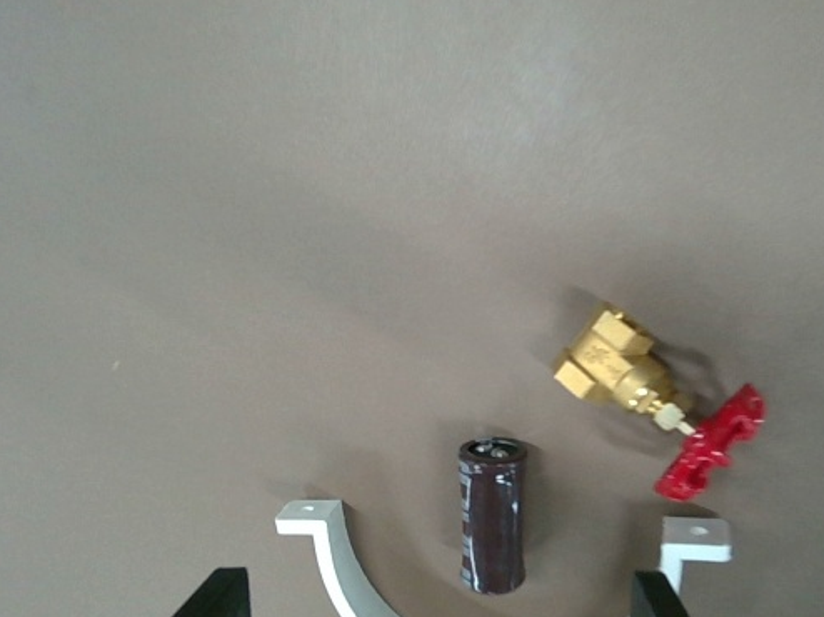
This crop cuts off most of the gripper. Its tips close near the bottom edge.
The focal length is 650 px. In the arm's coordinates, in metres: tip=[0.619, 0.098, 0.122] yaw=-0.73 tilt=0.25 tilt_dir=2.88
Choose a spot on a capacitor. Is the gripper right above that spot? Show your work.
Capacitor: at (494, 516)
Spot straight below the gripper: (512, 461)
Gap right in the picture ≈ -0.007 m
Gap up in the picture ≈ -0.022 m
Picture right, in the arm's axes = (cos(yaw), sin(yaw)) = (cos(-0.73), sin(-0.73)) = (0.745, -0.667)
Picture up, in the arm's axes = (-sin(yaw), cos(yaw)) = (0.667, 0.745)
Move = gap right · picture right + gap up · picture up = -0.007 · (0.745, -0.667) + (-0.022) · (0.667, 0.745) = (-0.020, -0.012) m
Goal = tip + move = (0.619, 0.098) + (-0.020, -0.012) = (0.599, 0.086) m
Length of the move = √((-0.020)² + (-0.012)²) = 0.023 m
Lined up (within 0.02 m)? 0.023 ≥ 0.02, so no
